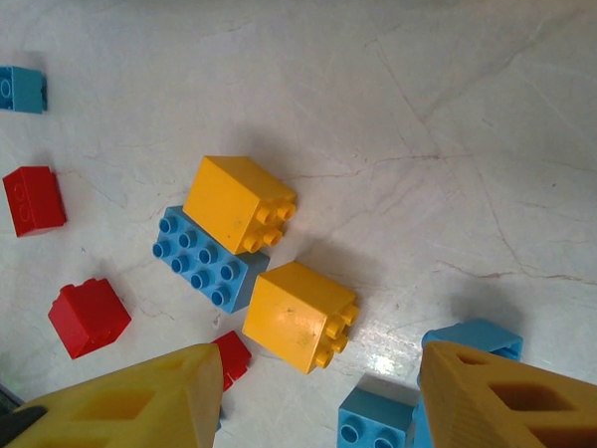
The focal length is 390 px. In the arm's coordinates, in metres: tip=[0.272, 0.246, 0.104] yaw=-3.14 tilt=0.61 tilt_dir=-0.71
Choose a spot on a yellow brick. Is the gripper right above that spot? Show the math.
Yellow brick: at (237, 201)
Going straight down, the gripper lands at: (415, 280)
Error right in the picture ≈ -0.073 m
Error up in the picture ≈ 0.035 m
Picture right, in the arm's axes = (cos(yaw), sin(yaw)) = (cos(-3.14), sin(-3.14)) = (-1.000, -0.002)
Picture up, in the arm's axes = (-sin(yaw), cos(yaw)) = (0.002, -1.000)
Move = error right * picture right + error up * picture up = -0.073 * (-1.000, -0.002) + 0.035 * (0.002, -1.000) = (0.073, -0.035) m
Goal = tip + move = (0.272, 0.246) + (0.073, -0.035) = (0.345, 0.211) m
Length of the move = sqrt(0.073^2 + (-0.035)^2) = 0.081 m
Lined up (within 0.02 m)? 0.081 >= 0.02, so no
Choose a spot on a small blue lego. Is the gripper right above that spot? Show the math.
Small blue lego: at (374, 422)
Going straight down, the gripper lands at: (415, 280)
Error right in the picture ≈ -0.013 m
Error up in the picture ≈ -0.062 m
Picture right, in the arm's axes = (cos(yaw), sin(yaw)) = (cos(-3.14), sin(-3.14)) = (-1.000, -0.002)
Picture up, in the arm's axes = (-sin(yaw), cos(yaw)) = (0.002, -1.000)
Move = error right * picture right + error up * picture up = -0.013 * (-1.000, -0.002) + (-0.062) * (0.002, -1.000) = (0.013, 0.062) m
Goal = tip + move = (0.272, 0.246) + (0.013, 0.062) = (0.285, 0.308) m
Length of the move = sqrt(0.013^2 + 0.062^2) = 0.063 m
Lined up (within 0.02 m)? 0.063 >= 0.02, so no
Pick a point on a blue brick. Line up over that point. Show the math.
Blue brick: at (23, 86)
Going straight down, the gripper lands at: (415, 280)
Error right in the picture ≈ -0.279 m
Error up in the picture ≈ 0.117 m
Picture right, in the arm's axes = (cos(yaw), sin(yaw)) = (cos(-3.14), sin(-3.14)) = (-1.000, -0.002)
Picture up, in the arm's axes = (-sin(yaw), cos(yaw)) = (0.002, -1.000)
Move = error right * picture right + error up * picture up = -0.279 * (-1.000, -0.002) + 0.117 * (0.002, -1.000) = (0.279, -0.116) m
Goal = tip + move = (0.272, 0.246) + (0.279, -0.116) = (0.551, 0.130) m
Length of the move = sqrt(0.279^2 + (-0.116)^2) = 0.302 m
Lined up to begin with (within 0.02 m)? 0.302 >= 0.02, so no
